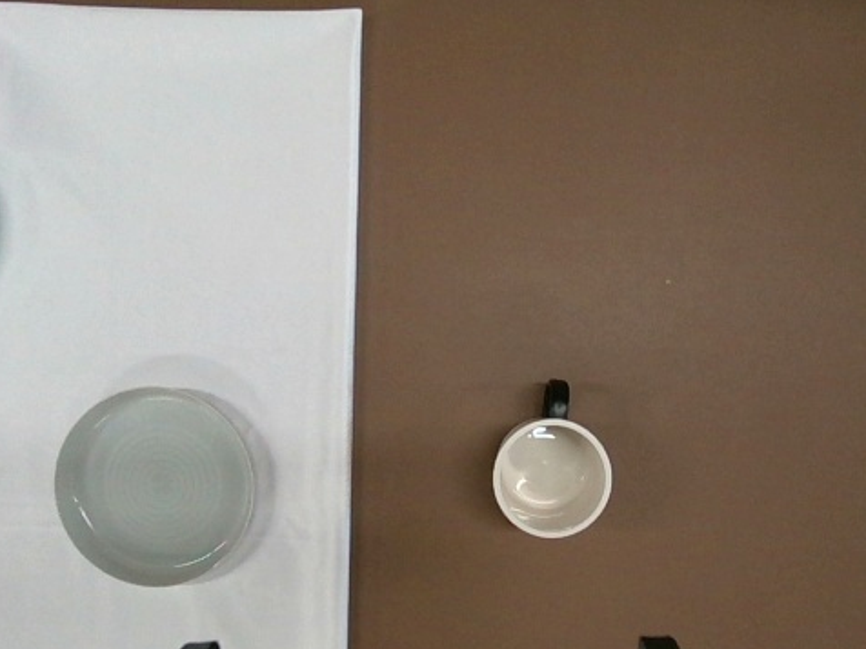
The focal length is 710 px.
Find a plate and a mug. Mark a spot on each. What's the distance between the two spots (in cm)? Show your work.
Plate: at (157, 484), depth ≈ 65.1 cm
Mug: at (552, 479), depth ≈ 63.8 cm
Difference in the image plane ≈ 36.5 cm
Depth difference = 65.1 − 63.8 = 1.3 cm
Distance = √(difference in the image plane² + depth difference²) = √(36.5² + 1.3²) = 36.5 cm
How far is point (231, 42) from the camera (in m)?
0.64
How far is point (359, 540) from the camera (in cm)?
65.3
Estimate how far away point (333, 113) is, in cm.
63.7
